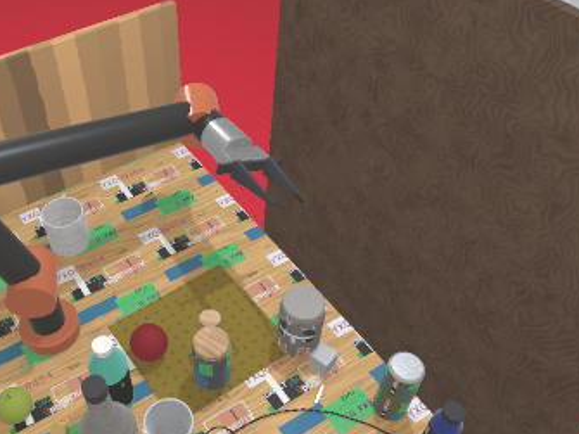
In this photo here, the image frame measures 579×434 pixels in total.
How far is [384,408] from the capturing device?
99.3 cm

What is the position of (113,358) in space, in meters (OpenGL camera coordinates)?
(-0.262, -0.211, -0.880)

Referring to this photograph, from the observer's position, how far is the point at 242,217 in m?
1.30

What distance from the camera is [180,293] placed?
1149 millimetres

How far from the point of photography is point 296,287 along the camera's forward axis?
1035 millimetres

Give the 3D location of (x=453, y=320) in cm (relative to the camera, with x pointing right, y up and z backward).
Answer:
(34.1, -22.2, -137.2)

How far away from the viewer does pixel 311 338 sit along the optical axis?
1.04 meters

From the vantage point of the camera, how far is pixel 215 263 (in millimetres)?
1207

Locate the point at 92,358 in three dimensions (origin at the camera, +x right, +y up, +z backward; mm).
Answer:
(-294, -213, -881)

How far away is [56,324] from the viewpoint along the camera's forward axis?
39.89 inches

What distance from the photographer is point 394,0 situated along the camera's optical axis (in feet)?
3.74

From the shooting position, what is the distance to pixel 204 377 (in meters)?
0.98
